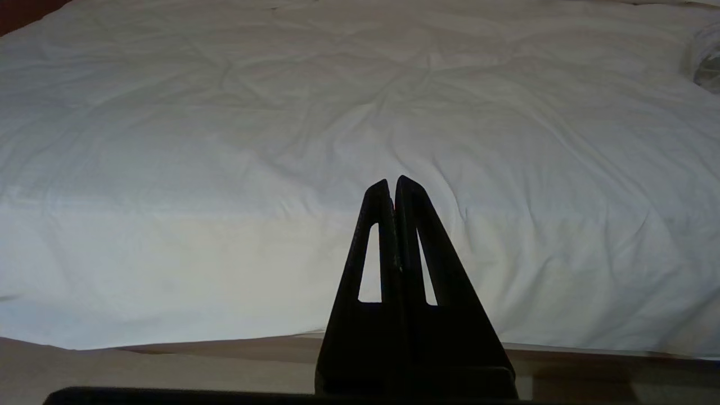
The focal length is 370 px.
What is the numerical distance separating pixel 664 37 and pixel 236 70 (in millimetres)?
700

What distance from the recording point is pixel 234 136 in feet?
1.432

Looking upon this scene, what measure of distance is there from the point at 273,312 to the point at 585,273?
0.373 metres

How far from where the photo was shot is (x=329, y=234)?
39.7 centimetres

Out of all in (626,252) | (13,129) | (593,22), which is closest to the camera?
(626,252)

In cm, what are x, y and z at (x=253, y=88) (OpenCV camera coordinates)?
(-15.2, -16.8, 51.5)

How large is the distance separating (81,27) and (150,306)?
59.3 centimetres

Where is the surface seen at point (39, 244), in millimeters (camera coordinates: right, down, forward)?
(-394, 45, 442)

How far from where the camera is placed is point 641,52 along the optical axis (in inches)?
22.33

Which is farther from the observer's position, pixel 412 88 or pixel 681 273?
pixel 412 88

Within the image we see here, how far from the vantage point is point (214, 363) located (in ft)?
2.681

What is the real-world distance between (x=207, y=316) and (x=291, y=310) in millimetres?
120

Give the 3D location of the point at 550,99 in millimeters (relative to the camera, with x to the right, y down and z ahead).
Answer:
(243, -140, 472)

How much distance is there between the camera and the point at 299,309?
468 millimetres

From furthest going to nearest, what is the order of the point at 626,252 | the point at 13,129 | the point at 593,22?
the point at 593,22
the point at 13,129
the point at 626,252

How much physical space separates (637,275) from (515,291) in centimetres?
12.6

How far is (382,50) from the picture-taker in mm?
602

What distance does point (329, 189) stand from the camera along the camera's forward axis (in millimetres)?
392

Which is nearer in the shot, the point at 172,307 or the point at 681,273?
the point at 681,273

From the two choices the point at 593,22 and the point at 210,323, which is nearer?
the point at 210,323

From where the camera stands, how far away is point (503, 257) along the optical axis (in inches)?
15.71

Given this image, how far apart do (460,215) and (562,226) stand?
10.4cm

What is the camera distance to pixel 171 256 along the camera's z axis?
1.420ft
